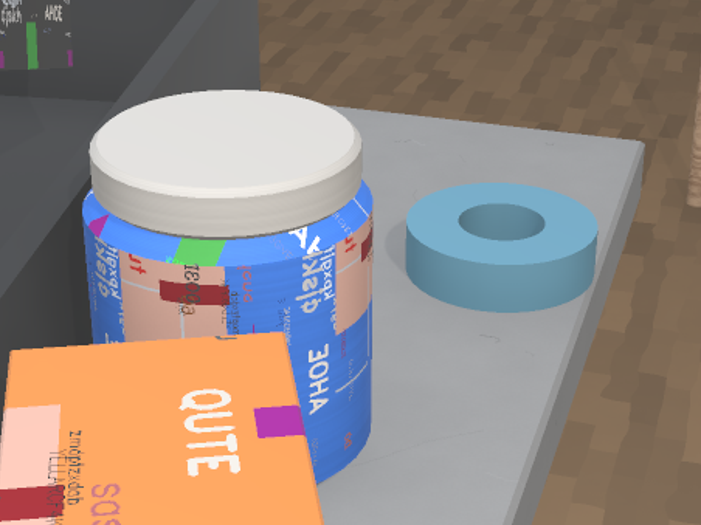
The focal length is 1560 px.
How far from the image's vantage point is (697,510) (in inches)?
62.43

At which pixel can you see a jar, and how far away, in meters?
[241, 242], 0.409 meters

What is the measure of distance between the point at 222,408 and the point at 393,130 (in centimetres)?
35.7

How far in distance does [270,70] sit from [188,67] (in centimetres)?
217.9

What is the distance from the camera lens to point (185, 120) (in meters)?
0.444

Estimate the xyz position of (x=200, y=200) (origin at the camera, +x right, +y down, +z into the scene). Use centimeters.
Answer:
(-3.8, -1.6, 40.2)

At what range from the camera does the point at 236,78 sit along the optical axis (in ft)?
2.192

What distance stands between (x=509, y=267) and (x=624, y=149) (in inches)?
6.43

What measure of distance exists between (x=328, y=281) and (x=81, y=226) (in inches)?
3.44

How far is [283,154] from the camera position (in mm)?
422

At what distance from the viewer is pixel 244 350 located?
38.4 centimetres

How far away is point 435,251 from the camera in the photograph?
1.811ft

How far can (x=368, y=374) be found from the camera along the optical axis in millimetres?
458

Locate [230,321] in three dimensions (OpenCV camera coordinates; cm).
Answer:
(-3.2, 1.6, 41.4)

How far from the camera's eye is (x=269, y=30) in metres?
2.940
